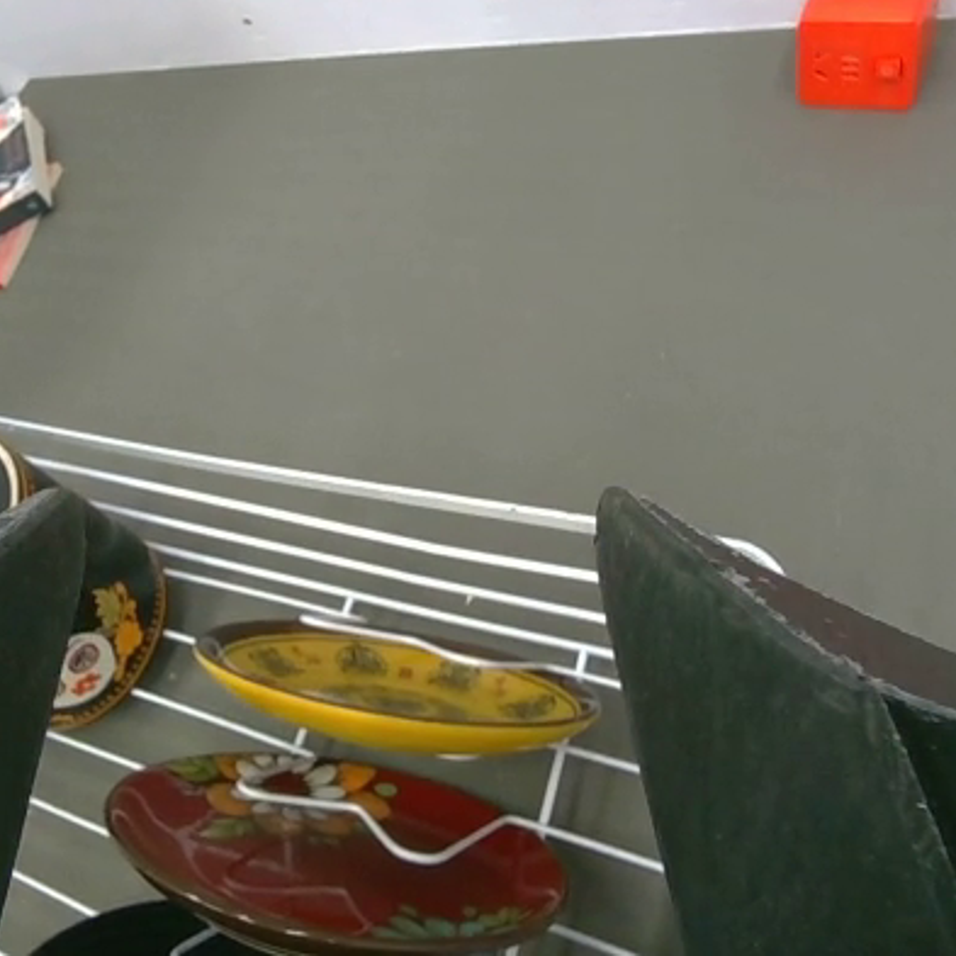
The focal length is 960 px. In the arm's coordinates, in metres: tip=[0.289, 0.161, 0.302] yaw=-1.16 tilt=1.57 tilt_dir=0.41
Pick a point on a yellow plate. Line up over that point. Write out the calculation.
Yellow plate: at (499, 713)
Going straight down, the gripper lands at: (610, 895)
Gap right in the picture ≈ -0.018 m
Gap up in the picture ≈ 0.043 m
Picture right, in the arm's axes = (cos(yaw), sin(yaw)) = (cos(-1.16), sin(-1.16)) = (0.399, -0.917)
Picture up, in the arm's axes = (-sin(yaw), cos(yaw)) = (0.917, 0.399)
Move = gap right × picture right + gap up × picture up = -0.018 × (0.399, -0.917) + 0.043 × (0.917, 0.399) = (0.032, 0.034) m
Target = tip + move = (0.289, 0.161) + (0.032, 0.034) = (0.321, 0.195) m
Length of the move = √(0.032² + 0.034²) = 0.047 m
Already lined up (within 0.02 m)? 0.047 ≥ 0.02, so no
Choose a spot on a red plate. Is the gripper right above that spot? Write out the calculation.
Red plate: at (295, 881)
Going straight down, the gripper lands at: (610, 895)
Gap right in the picture ≈ -0.079 m
Gap up in the picture ≈ -0.011 m
Picture right, in the arm's axes = (cos(yaw), sin(yaw)) = (cos(-1.16), sin(-1.16)) = (0.399, -0.917)
Picture up, in the arm's axes = (-sin(yaw), cos(yaw)) = (0.917, 0.399)
Move = gap right × picture right + gap up × picture up = -0.079 × (0.399, -0.917) + (-0.011) × (0.917, 0.399) = (-0.042, 0.068) m
Target = tip + move = (0.289, 0.161) + (-0.042, 0.068) = (0.247, 0.229) m
Length of the move = √((-0.042)² + 0.068²) = 0.080 m
Lined up (within 0.02 m)? 0.080 ≥ 0.02, so no
